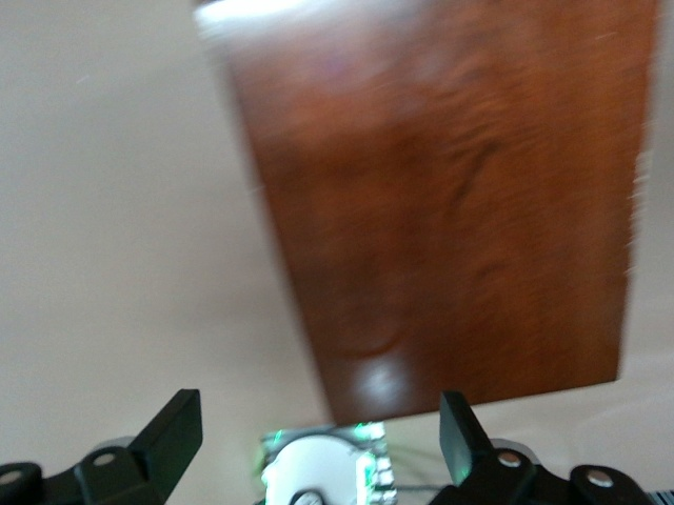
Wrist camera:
Q1. Looking at this photo, what's the depth of the mahogany box at pixel x=452, y=209?
(1) 1.6 in
(2) 11.0 in
(3) 5.7 in
(4) 3.0 in
A1. (2)

Q2. For this image, determine the depth of the spot at x=457, y=194.
(1) 18.9 in
(2) 10.8 in
A2. (2)

Q3. Seen from the camera, which is farther off, the spot at x=54, y=400 or the spot at x=583, y=286?
(1) the spot at x=54, y=400
(2) the spot at x=583, y=286
A3. (1)

